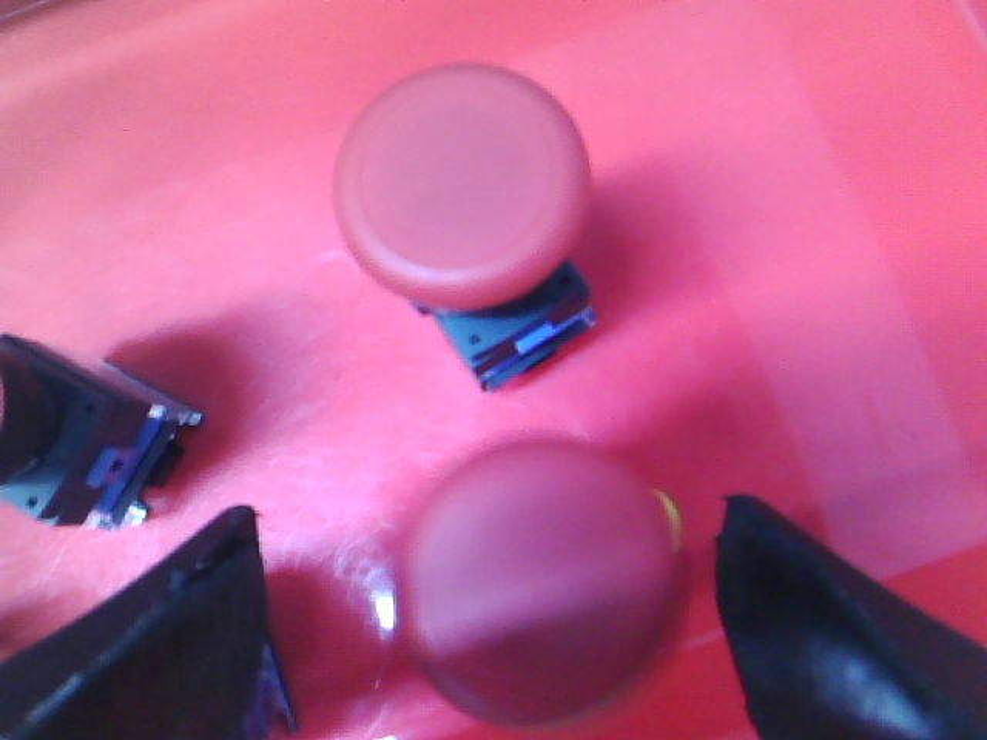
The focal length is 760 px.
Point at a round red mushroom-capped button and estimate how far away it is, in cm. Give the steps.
Pixel: (464, 165)
Edges: (335, 187), (588, 187)
Span in pixels = 588 - 335 = 253 px
True span: about 3.7 cm
Distance from the camera = focal length * true span / span in pixels = 760 * 3.7 / 253 = 11.1 cm
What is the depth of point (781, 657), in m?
0.095
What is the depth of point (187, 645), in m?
0.087
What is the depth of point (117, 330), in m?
0.192
